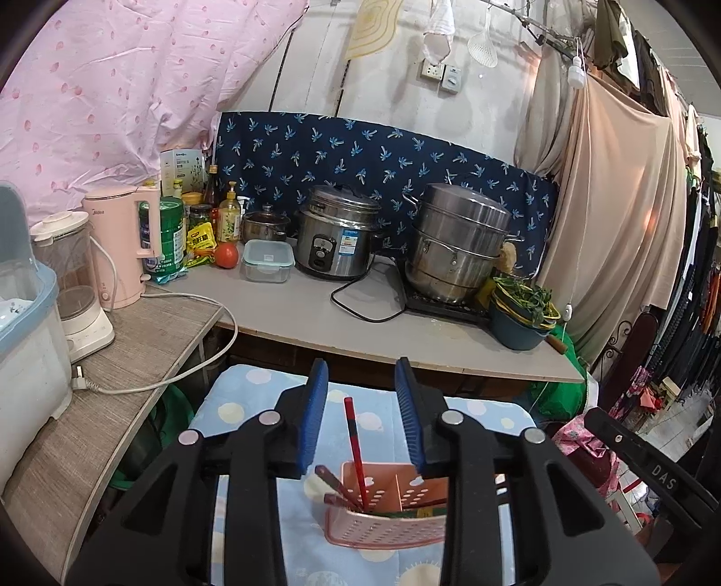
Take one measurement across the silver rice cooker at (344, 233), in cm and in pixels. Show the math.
Real size ~ 24.2 cm
Endpoints: (298, 229), (377, 237)
Size in the image = sqrt((377 - 298)**2 + (237 - 229)**2) = 79 px
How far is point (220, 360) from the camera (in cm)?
65.6
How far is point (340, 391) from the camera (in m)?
0.505
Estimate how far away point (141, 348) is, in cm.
36.4
